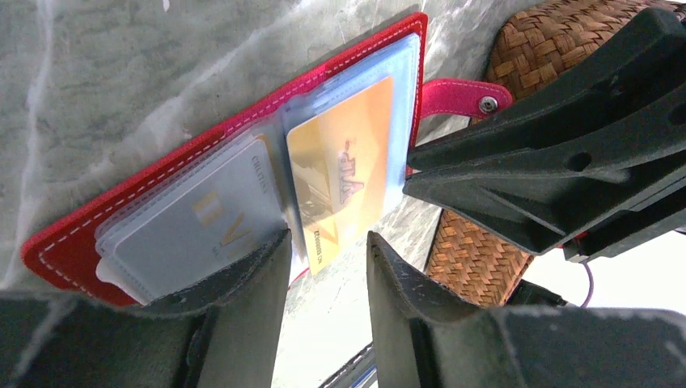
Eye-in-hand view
**Question:** If the red wallet @ (61, 256) and the tan-orange credit card @ (336, 141) were towed in a line straight toward the camera, would the tan-orange credit card @ (336, 141) be in front? Format: JSON
**Answer:** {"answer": "no"}

**Question:** If this photo were rotated 180 degrees, would the red wallet @ (61, 256) end up left of centre? Format: JSON
**Answer:** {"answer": "no"}

**Question:** Of the statements the red wallet @ (61, 256) is nearer or the tan-orange credit card @ (336, 141) is nearer, regarding closeness to the lens, which one is an error? Format: JSON
**Answer:** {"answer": "the tan-orange credit card is nearer"}

**Question:** A gripper sweeps horizontally across the image from the left edge to the right edge. Which does it pass first, the red wallet @ (61, 256) or the tan-orange credit card @ (336, 141)? Format: JSON
**Answer:** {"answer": "the red wallet"}

